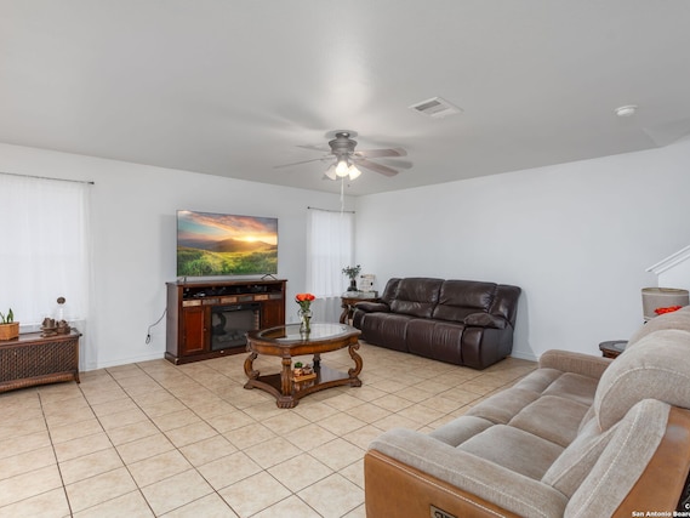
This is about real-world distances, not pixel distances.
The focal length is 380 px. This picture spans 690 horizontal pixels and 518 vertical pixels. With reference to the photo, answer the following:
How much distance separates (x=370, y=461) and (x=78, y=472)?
6.82ft

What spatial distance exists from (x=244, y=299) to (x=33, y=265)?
229 cm

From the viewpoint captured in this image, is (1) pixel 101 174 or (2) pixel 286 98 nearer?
(2) pixel 286 98

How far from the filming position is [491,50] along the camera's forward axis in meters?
2.08

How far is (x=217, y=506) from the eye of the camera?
2.08 m

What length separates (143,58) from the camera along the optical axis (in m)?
2.21

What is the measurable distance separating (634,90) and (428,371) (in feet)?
10.7

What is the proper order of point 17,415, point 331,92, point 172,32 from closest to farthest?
point 172,32 → point 331,92 → point 17,415

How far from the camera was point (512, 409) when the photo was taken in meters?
2.17

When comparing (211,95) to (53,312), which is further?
(53,312)

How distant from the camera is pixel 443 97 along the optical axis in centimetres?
269

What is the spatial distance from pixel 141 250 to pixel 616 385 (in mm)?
5038

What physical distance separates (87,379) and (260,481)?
290 cm

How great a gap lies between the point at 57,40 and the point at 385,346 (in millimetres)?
4675

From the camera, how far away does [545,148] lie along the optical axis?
13.0 ft

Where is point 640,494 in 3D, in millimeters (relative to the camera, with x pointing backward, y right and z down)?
(-952, 747, 593)

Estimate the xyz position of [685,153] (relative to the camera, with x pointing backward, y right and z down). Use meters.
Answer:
(-3.71, 3.35, -1.04)

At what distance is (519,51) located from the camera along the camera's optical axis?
6.84 feet

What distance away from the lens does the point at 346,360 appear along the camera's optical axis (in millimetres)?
4930

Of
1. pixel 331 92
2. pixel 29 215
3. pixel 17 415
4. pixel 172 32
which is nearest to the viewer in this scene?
pixel 172 32

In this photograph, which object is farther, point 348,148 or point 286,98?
point 348,148

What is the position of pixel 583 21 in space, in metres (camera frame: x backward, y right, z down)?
(-1.81, 1.15, -1.14)

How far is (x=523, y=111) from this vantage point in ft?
9.63
